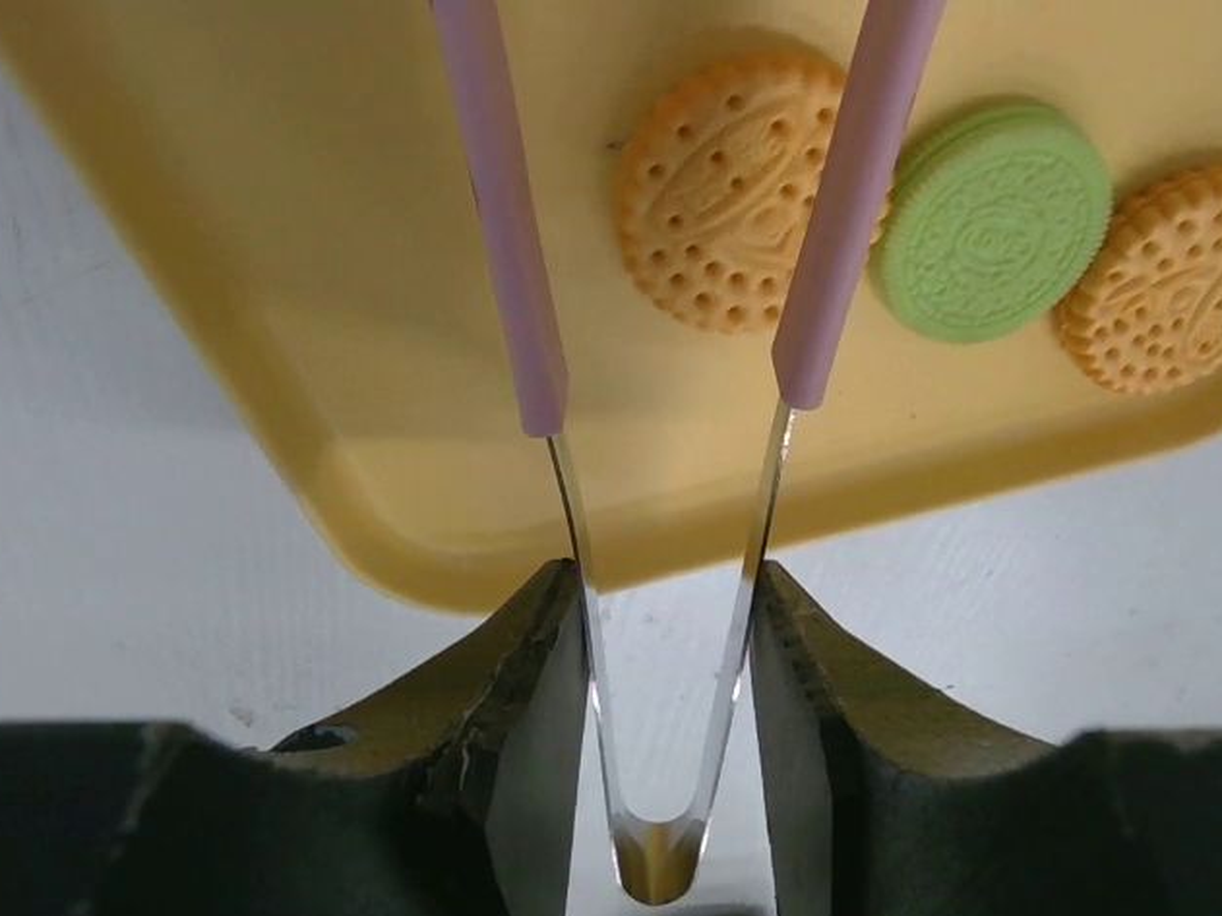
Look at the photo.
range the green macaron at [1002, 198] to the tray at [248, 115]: 12.8 cm
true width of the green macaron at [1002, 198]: 4.4 cm
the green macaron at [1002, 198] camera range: 15.3 cm
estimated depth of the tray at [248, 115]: 13.0 cm
